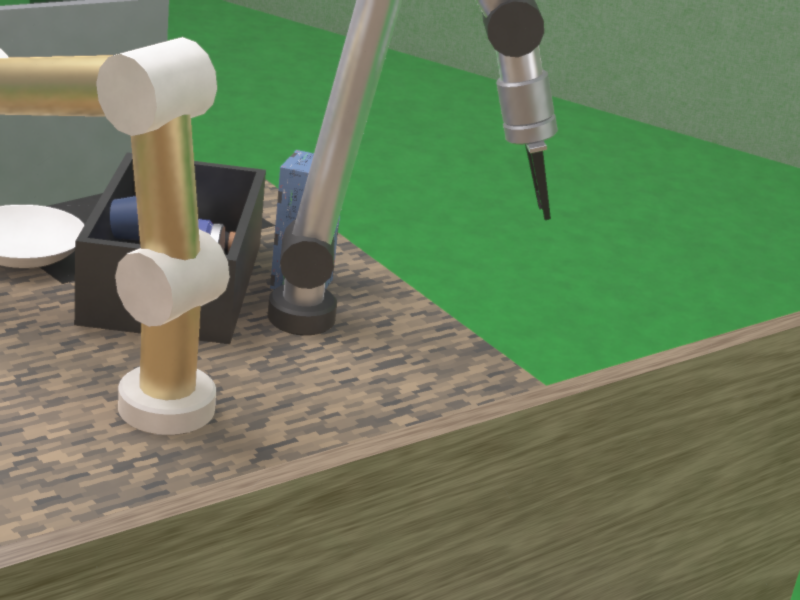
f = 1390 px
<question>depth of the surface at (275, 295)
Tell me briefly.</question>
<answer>That's 1.83 m.</answer>
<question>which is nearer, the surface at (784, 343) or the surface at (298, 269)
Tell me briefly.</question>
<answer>Looks like the surface at (784, 343).</answer>
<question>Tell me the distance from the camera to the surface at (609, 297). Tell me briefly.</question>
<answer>I'd say 3.61 m.</answer>
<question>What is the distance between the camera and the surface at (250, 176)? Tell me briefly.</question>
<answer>About 1.98 m.</answer>
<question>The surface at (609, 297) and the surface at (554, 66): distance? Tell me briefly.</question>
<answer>About 1.58 m.</answer>
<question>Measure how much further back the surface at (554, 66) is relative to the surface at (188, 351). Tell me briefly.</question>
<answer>It's 3.40 m deeper.</answer>
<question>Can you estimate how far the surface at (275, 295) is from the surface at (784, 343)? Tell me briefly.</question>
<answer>About 0.76 m.</answer>
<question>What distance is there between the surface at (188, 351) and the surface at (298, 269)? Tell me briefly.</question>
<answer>Around 0.26 m.</answer>
